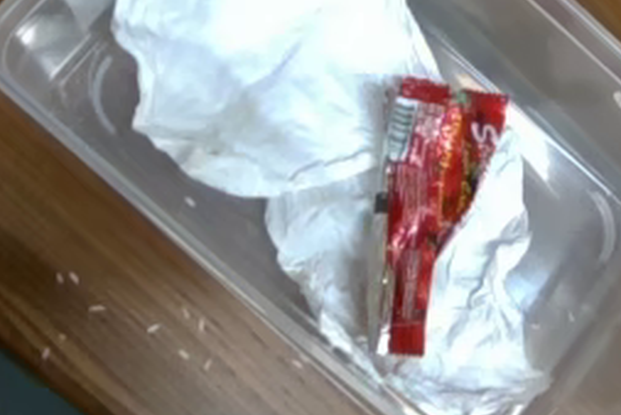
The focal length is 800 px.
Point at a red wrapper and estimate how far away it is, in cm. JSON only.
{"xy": [447, 121], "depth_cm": 40.3}
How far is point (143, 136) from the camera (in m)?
0.397
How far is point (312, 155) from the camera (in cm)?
39.6
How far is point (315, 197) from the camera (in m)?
0.397
